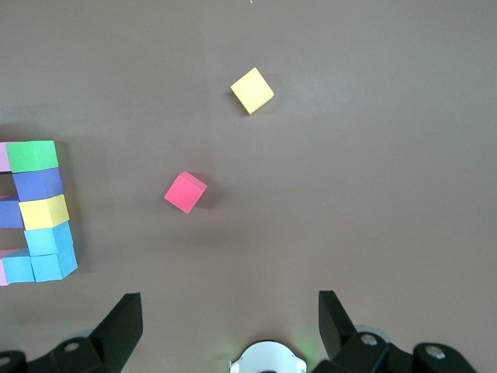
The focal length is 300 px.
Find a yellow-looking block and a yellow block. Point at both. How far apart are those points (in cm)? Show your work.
Yellow-looking block: pixel (252, 91), depth ≈ 58.1 cm
Yellow block: pixel (47, 213), depth ≈ 62.9 cm
Offset in the image plane ≈ 49.5 cm
Depth offset = 62.9 − 58.1 = 4.8 cm
Total distance = √(offset in the image plane² + depth offset²) = √(49.5² + 4.8²) = 49.7 cm
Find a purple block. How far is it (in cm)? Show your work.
Pixel: (42, 184)
Edge pixels: (36, 171), (40, 199)
Size in pixels = √((40 − 36)² + (199 − 171)²) = 28 px
Real size ≈ 6.0 cm
Depth = focal length × real size ÷ size in pixels = 300 × 6.0 ÷ 28 = 64.3 cm
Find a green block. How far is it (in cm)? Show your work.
Pixel: (29, 155)
Edge pixels: (31, 141), (34, 170)
Size in pixels = √((34 − 31)² + (170 − 141)²) = 29 px
Real size ≈ 5.9 cm
Depth = focal length × real size ÷ size in pixels = 300 × 5.9 ÷ 29 = 61.0 cm
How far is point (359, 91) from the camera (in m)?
0.634
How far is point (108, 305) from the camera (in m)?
0.728
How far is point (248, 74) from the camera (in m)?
0.577
